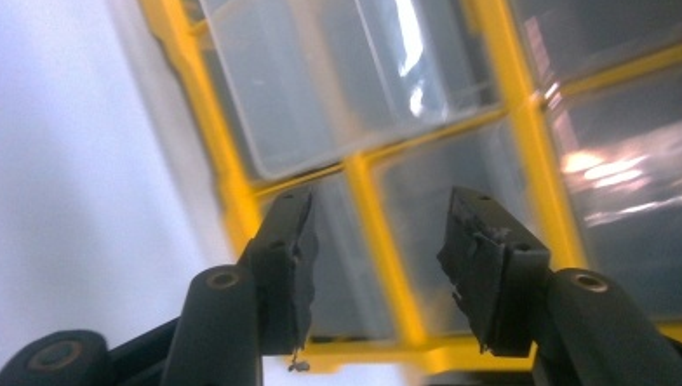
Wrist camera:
- Where in the image can you see a yellow divider?
- (385, 251)
